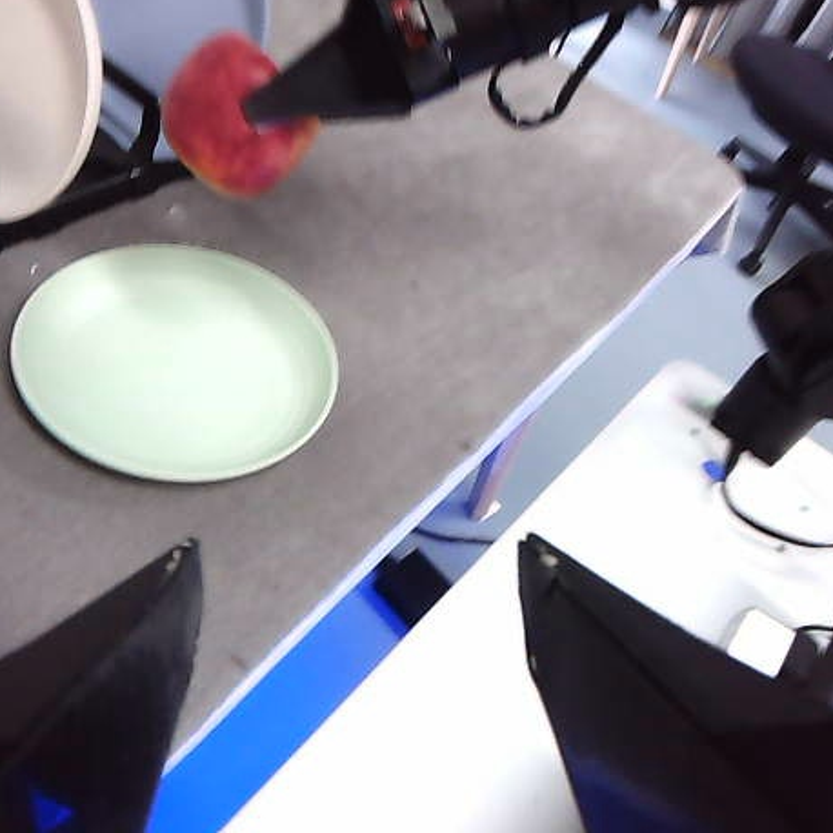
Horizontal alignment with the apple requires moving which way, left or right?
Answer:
left
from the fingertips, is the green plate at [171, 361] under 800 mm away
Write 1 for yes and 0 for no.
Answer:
1
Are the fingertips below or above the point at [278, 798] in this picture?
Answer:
above
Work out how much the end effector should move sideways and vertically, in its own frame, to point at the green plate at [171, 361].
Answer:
left 124 mm, down 95 mm
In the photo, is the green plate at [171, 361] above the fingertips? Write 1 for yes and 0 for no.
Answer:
1
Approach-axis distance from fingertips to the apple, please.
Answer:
around 385 mm
